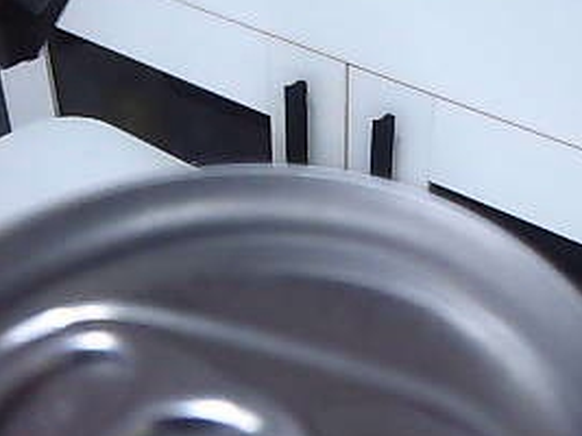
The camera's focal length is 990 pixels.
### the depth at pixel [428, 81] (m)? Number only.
0.638

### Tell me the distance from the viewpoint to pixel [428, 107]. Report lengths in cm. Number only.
64.9

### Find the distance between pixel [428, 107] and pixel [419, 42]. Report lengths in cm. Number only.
4.7

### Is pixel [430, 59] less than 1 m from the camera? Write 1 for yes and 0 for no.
1

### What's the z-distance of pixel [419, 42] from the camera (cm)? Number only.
62.7

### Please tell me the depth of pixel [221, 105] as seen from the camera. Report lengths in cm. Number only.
78.6

